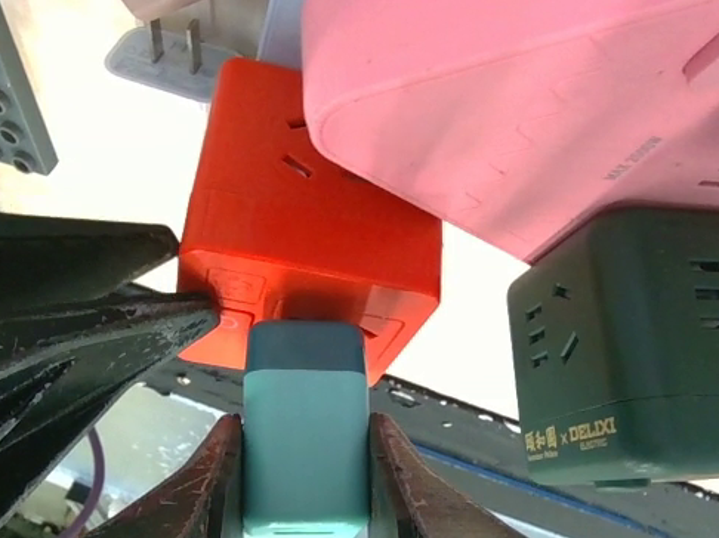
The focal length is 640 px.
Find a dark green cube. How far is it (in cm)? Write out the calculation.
Pixel: (650, 385)
Edge pixels: (657, 208), (682, 477)
Size in pixels = sqrt((682 - 657)^2 + (477 - 208)^2) = 270 px
Real size ≈ 5.6 cm
Depth = focal length * real size / size in pixels = 640 * 5.6 / 270 = 13.3 cm
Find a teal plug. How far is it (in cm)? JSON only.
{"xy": [305, 387], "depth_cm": 13.3}
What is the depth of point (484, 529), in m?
0.080
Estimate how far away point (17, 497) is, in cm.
14.3
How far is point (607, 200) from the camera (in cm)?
13.5
